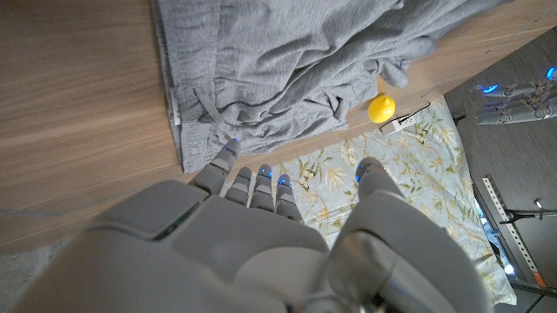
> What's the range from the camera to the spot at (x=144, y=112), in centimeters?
The depth is 21.0 cm.
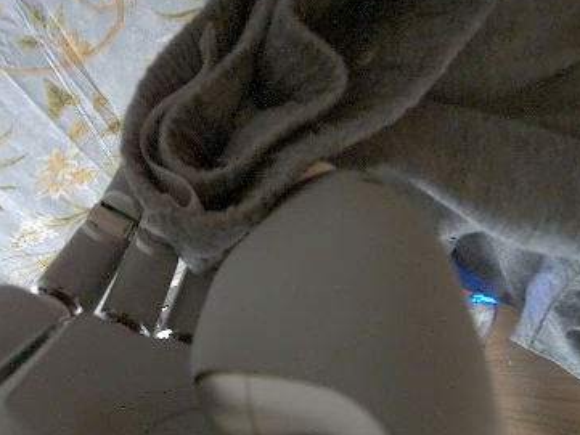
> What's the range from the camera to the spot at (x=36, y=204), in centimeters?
The depth is 52.5 cm.
